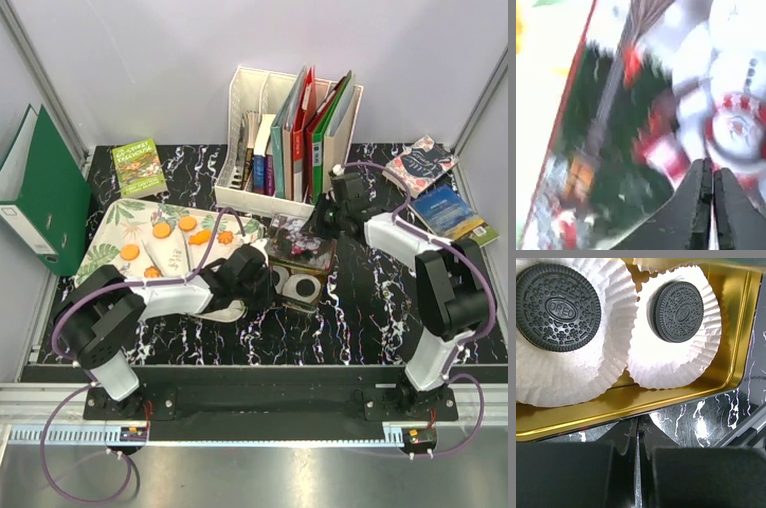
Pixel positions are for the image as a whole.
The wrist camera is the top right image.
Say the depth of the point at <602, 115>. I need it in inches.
~7.5 inches
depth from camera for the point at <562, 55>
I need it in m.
~0.289 meters
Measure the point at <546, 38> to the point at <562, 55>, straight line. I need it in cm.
~1.6 centimeters
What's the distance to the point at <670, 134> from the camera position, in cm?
~17.4 centimeters
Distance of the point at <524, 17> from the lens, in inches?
~11.9 inches
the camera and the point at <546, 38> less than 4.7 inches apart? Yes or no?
No
